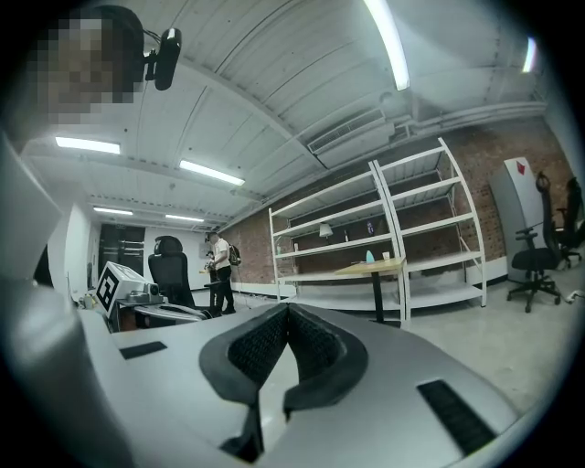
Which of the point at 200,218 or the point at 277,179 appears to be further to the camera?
the point at 200,218

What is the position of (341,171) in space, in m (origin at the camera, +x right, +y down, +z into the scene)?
(0.987, -1.198, 2.452)

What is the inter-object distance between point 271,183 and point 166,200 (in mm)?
2977

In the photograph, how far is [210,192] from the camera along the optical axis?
3158 millimetres

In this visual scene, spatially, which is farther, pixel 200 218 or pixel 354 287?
pixel 200 218

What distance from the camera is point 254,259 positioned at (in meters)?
3.861

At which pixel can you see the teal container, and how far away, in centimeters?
[368,258], 130.7 centimeters

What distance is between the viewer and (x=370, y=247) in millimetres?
2007

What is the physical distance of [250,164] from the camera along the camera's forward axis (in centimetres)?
250.1

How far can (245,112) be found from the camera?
147.7 cm

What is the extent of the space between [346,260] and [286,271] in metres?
1.365

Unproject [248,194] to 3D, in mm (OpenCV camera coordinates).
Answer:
(-1084, -1013, 3423)

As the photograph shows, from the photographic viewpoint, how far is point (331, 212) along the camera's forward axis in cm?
246.0

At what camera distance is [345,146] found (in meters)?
1.914

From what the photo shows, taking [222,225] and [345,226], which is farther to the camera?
[222,225]

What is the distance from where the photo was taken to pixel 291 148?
2.240 metres

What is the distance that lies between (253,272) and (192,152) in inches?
128.29

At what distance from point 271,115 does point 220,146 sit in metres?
1.036

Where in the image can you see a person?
(220, 272)
